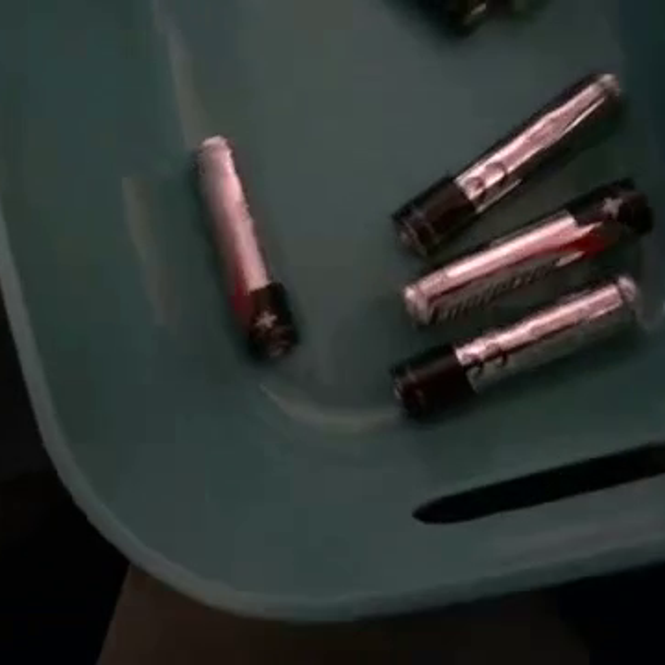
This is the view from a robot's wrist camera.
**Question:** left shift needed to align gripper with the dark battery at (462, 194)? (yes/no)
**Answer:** no

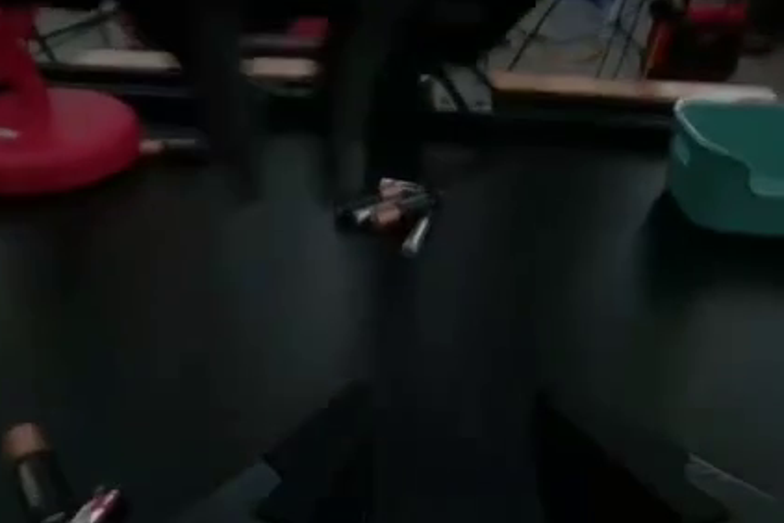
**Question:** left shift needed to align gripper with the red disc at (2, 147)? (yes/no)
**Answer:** yes

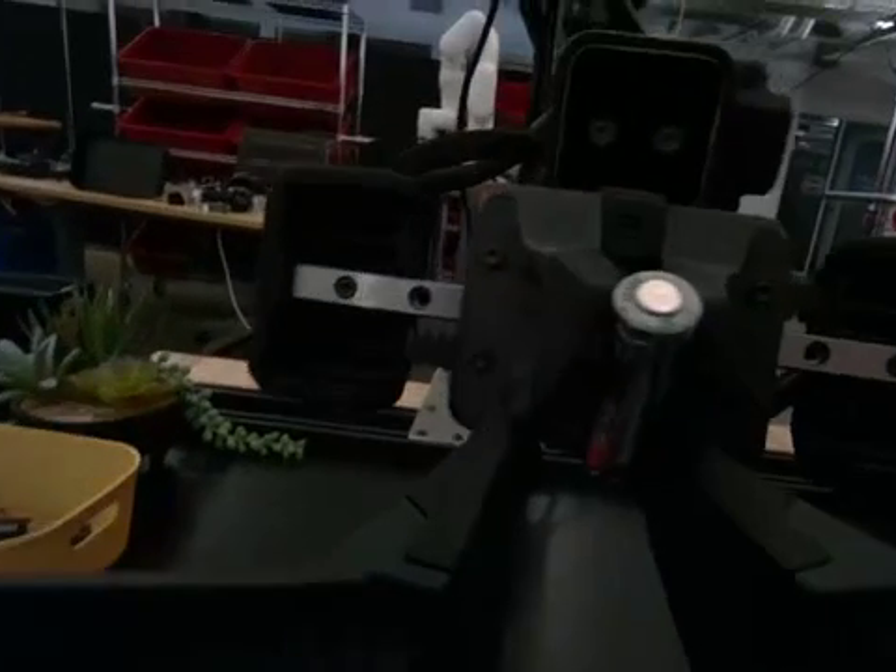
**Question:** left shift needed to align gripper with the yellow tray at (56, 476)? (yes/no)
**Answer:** yes

